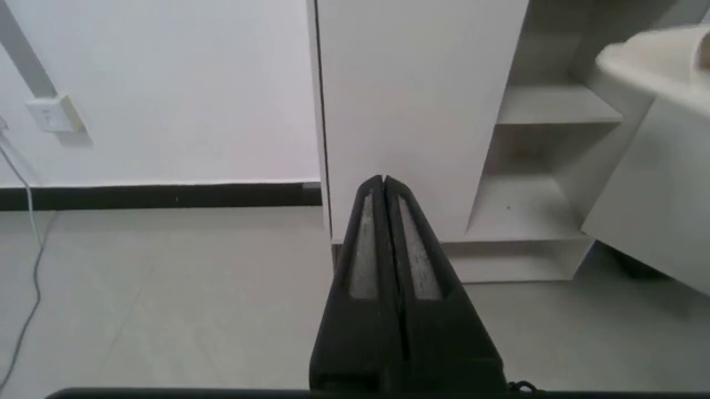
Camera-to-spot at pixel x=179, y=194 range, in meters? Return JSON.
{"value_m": 0.813}

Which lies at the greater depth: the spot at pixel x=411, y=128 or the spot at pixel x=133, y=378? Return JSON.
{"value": "spot at pixel x=133, y=378"}

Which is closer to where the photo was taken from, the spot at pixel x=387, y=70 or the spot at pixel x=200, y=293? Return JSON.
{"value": "spot at pixel x=387, y=70"}

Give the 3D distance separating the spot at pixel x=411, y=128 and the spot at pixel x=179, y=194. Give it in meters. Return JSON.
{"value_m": 0.582}

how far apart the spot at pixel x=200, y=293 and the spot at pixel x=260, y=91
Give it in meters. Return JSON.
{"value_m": 0.406}

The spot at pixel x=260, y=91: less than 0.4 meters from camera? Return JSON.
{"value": false}

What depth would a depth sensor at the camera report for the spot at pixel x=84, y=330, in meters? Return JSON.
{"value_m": 0.635}

